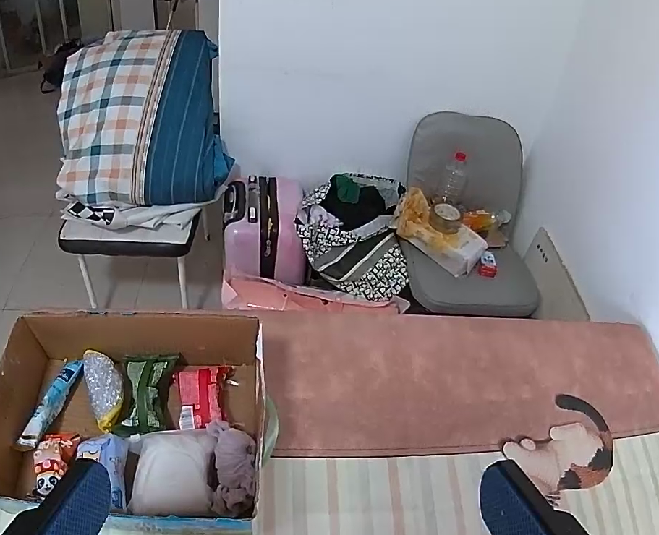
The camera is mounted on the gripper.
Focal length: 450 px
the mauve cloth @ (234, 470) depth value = 17.0 inches
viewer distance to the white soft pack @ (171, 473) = 16.4 inches
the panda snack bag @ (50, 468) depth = 15.9 inches
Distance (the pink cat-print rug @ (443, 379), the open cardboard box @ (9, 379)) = 23.7 inches
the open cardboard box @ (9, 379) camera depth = 17.3 inches
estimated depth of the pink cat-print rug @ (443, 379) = 24.8 inches
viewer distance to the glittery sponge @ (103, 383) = 19.8 inches
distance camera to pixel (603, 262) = 38.0 inches
